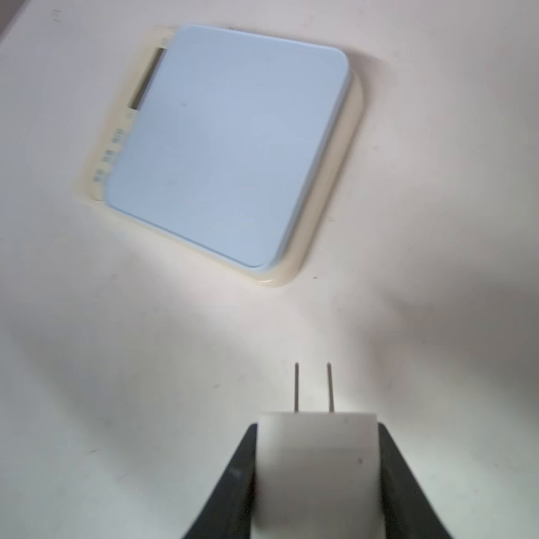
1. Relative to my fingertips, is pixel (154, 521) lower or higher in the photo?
Pixel (154, 521) is lower in the photo.
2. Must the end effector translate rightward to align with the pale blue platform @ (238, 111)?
no
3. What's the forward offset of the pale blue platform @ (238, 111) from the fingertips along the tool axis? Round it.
Projected onto the approach axis, the distance from the fingertips to the pale blue platform @ (238, 111) comes to 14 centimeters.
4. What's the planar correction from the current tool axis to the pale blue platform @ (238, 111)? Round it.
Aligning the claw with the pale blue platform @ (238, 111) in the end effector's frame takes 5 centimeters left and 8 centimeters up.
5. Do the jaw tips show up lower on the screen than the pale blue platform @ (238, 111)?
Yes.
